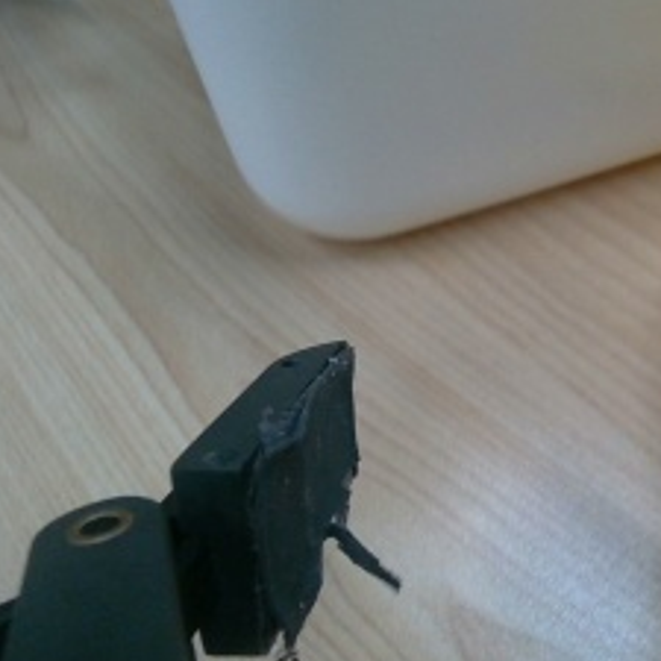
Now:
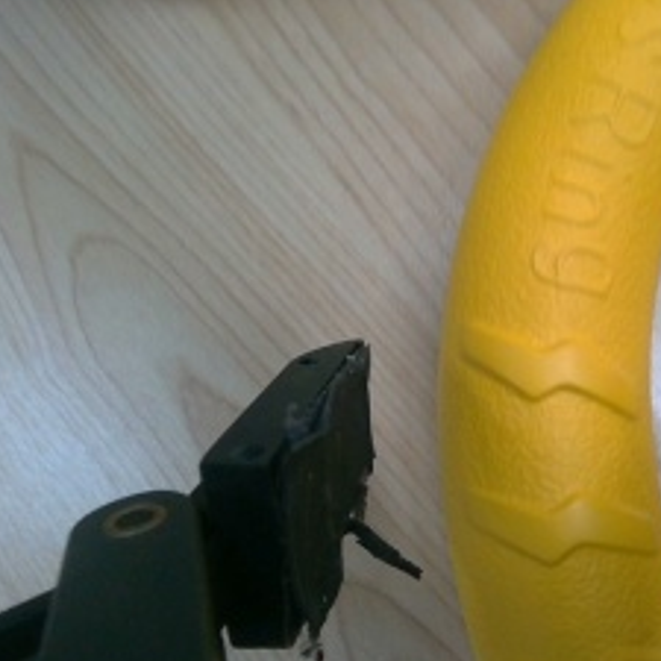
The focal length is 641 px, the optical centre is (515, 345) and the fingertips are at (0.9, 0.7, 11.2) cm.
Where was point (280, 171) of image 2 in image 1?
[510, 386]
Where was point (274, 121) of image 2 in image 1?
[496, 345]
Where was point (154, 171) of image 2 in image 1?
[386, 400]
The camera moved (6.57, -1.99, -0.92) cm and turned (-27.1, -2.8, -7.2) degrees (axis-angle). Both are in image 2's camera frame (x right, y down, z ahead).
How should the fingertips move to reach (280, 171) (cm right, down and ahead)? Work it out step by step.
Match in image 1: (510, 386)
Lens distortion: small
With the camera's turn undone = (510, 386) rotated by (27.1, 2.8, 7.2) degrees = (558, 69)
Disparity in x = 558 − 280 = 278 px
Pixels from centre = 558 − 515 = 43 px
Depth = (focal length × move right − pixels from centre × move ahead) ÷ disparity = (641 × 6.57 − 43 × (-0.92)) ÷ 278 = (4211.37 − (-39.56)) ÷ 278 = 4250.93 ÷ 278 = 15.3 cm
Right of the camera = (x − centre x) × depth ÷ focal length = (280 − 515) × 15.3 ÷ 641 = -5.6 cm
Down from the camera = (y − centre y) × depth ÷ focal length = (171 − 345) × 15.3 ÷ 641 = -4.2 cm
From the fingertips = (right, down, depth) − fingertips = (-5.6, -4.2, 15.3) − (0.9, 0.7, 11.2) = (-6.5, -4.9, 4.1) cm
Between the fingers? no
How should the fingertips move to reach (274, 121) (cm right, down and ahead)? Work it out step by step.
Match in image 1: (496, 345)
Lens distortion: small
With the camera's turn undone = (496, 345) rotated by (27.1, 2.8, 7.2) degrees = (549, 17)
Disparity in x = 549 − 274 = 275 px
Pixels from centre = 549 − 515 = 34 px
Depth = (focal length × move right − pixels from centre × move ahead) ÷ disparity = (641 × 6.57 − 34 × (-0.92)) ÷ 275 = (4211.37 − (-31.28)) ÷ 275 = 4242.65 ÷ 275 = 15.4 cm
Right of the camera = (x − centre x) × depth ÷ focal length = (274 − 515) × 15.4 ÷ 641 = -5.8 cm
Down from the camera = (y − centre y) × depth ÷ focal length = (121 − 345) × 15.4 ÷ 641 = -5.4 cm
From the fingertips = (right, down, depth) − fingertips = (-5.8, -5.4, 15.4) − (0.9, 0.7, 11.2) = (-6.7, -6.1, 4.2) cm
Between the fingers? no
